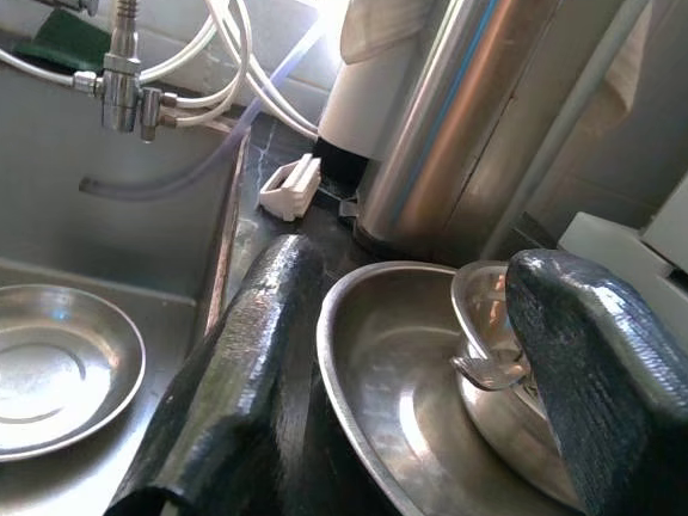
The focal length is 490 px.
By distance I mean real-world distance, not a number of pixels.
1. How far is it from the spot at pixel column 360, row 109 over to the spot at pixel column 216, row 332?
38.1 centimeters
2. How much farther than the spot at pixel column 361, row 309 is the spot at pixel column 37, row 337 from the camera?
22.3 centimeters
3. Who is nearer to the camera, the spot at pixel column 441, row 108 or the spot at pixel column 239, row 147?
the spot at pixel column 441, row 108
4. What's the camera depth reading for the spot at pixel column 360, row 109?
41.8 centimeters
5. Which has the larger depth value, the spot at pixel column 216, row 332 or the spot at pixel column 11, row 362?
the spot at pixel column 11, row 362
